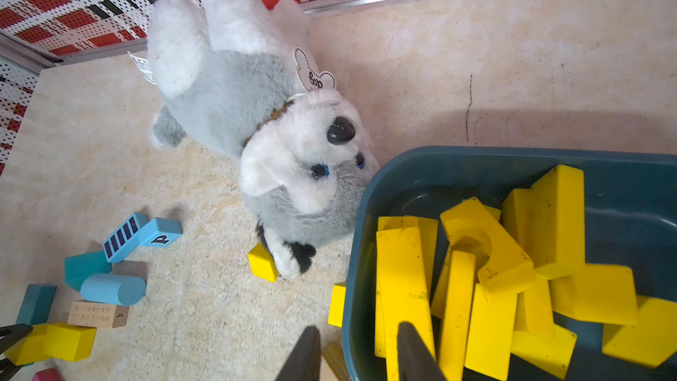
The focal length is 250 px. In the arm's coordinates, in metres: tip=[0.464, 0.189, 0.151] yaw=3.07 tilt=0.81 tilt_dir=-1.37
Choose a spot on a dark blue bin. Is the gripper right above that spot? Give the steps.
Dark blue bin: at (461, 155)
Where the gripper would land: (387, 323)
Gap right in the image ~ 0.055 m
Gap up in the image ~ 0.100 m
Image right, in the arm's axes = (cos(yaw), sin(yaw)) = (cos(3.07), sin(3.07)) = (-0.997, 0.072)
Image up, in the arm's axes = (-sin(yaw), cos(yaw)) = (-0.072, -0.997)
Move = gap right * image right + gap up * image up = 0.055 * (-0.997, 0.072) + 0.100 * (-0.072, -0.997) = (-0.062, -0.096) m
Goal = tip + move = (0.464, 0.189) + (-0.062, -0.096) = (0.402, 0.093) m
Length of the move = sqrt((-0.062)**2 + (-0.096)**2) = 0.114 m
Lined up (within 0.02 m)? 0.114 >= 0.02, so no
